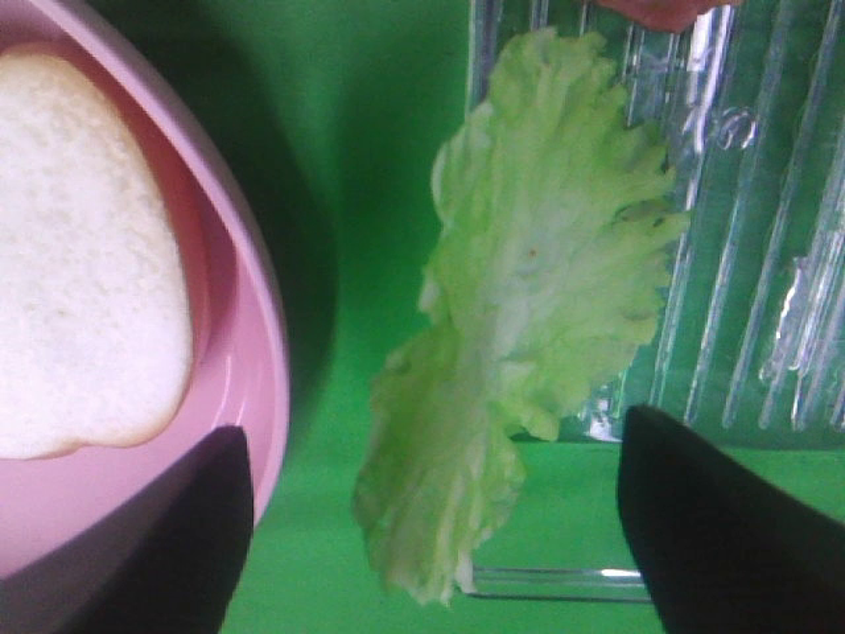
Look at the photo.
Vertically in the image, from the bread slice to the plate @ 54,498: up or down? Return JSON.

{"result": "down"}

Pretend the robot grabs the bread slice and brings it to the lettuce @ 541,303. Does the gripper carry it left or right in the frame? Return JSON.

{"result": "right"}

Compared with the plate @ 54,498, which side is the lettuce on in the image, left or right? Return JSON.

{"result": "right"}

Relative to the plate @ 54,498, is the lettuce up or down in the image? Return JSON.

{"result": "up"}

